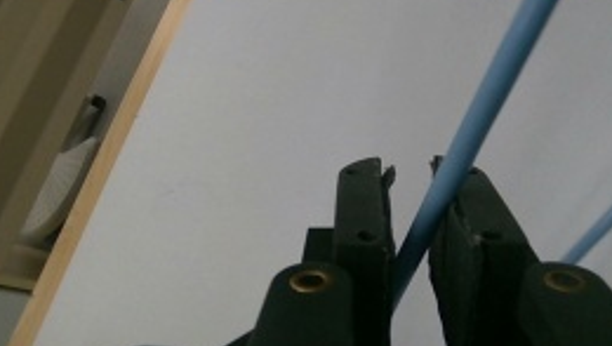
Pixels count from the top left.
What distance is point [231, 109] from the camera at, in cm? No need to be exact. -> I'd estimate 34 centimetres.
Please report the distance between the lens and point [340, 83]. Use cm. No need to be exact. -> It's roughly 27 centimetres from the lens.
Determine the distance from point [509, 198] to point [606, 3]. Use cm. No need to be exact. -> It's about 8 centimetres.
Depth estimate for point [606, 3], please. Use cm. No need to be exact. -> Around 18 centimetres.
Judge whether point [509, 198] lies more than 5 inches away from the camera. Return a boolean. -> True
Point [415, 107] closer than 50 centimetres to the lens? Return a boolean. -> True
